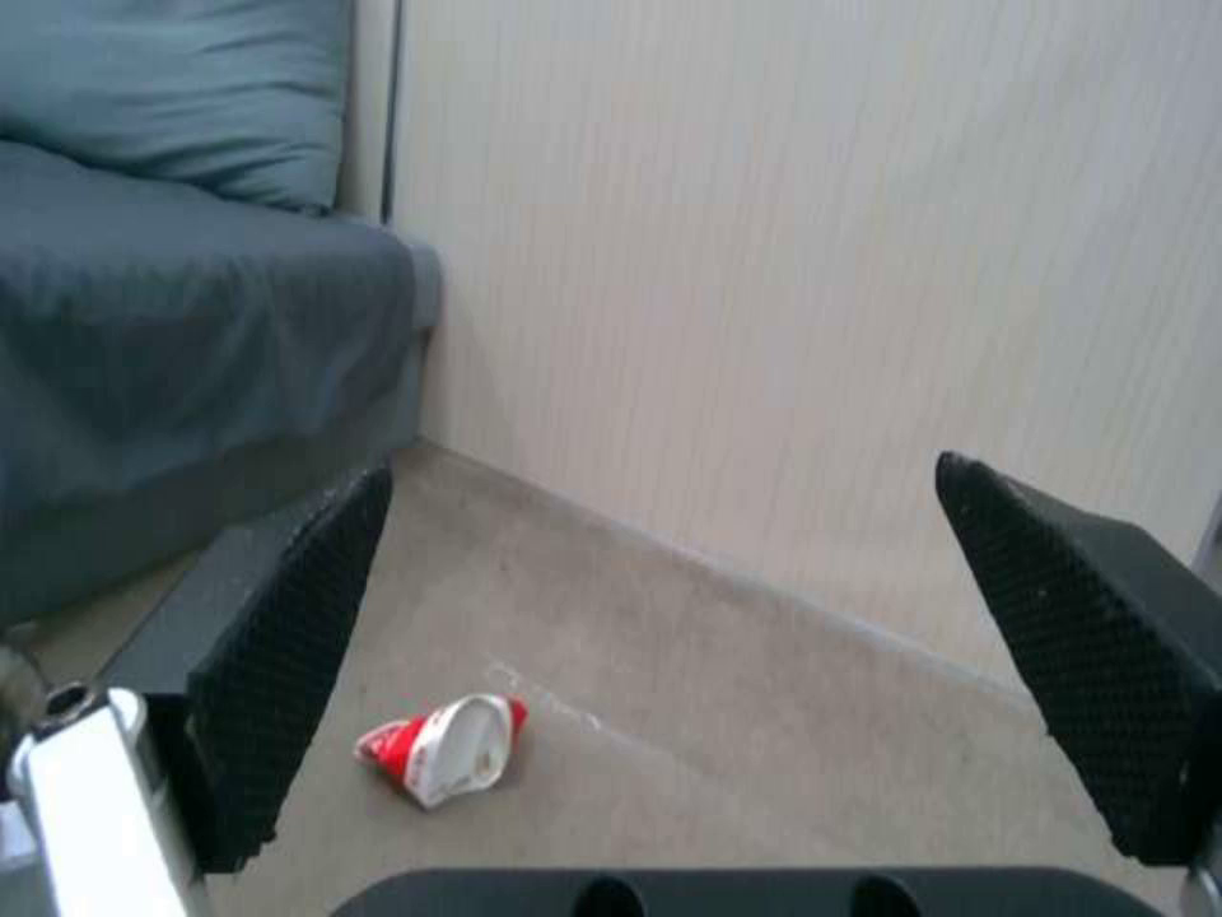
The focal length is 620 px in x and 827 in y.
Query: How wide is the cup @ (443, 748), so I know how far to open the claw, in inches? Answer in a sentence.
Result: To grasp the cup @ (443, 748), the gripper must open about 3.2 inches.
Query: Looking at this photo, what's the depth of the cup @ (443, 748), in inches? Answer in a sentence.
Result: The cup @ (443, 748) has a depth from the camera of 21.9 inches.
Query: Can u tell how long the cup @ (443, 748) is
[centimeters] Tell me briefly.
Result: The longest visible dimension of the cup @ (443, 748) is 13.4 centimeters.
